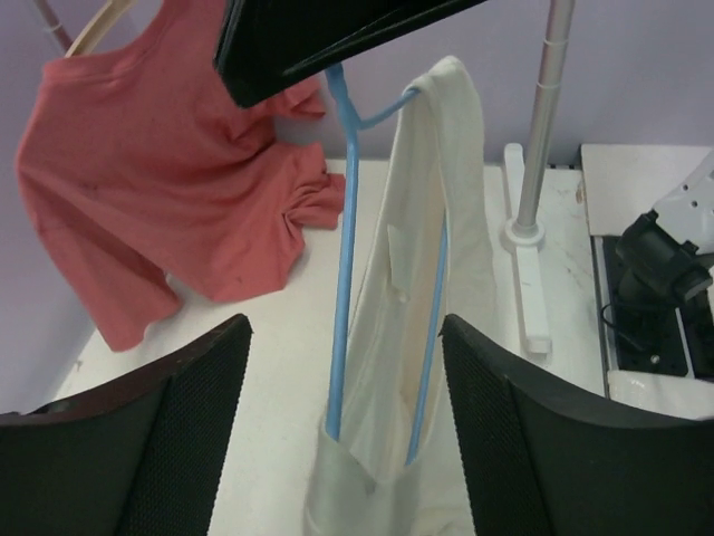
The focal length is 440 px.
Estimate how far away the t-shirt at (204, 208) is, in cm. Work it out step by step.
Physical size ≈ 34.5 cm
Edge pixels: (119, 49), (251, 296)
Size in pixels = √((251 - 119)² + (296 - 49)²) = 280 px
Depth = focal length × physical size / size in pixels = 440 × 34.5 / 280 = 54.2 cm
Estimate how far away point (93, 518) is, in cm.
6.8
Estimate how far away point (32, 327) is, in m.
0.586
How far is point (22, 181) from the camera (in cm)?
41.6
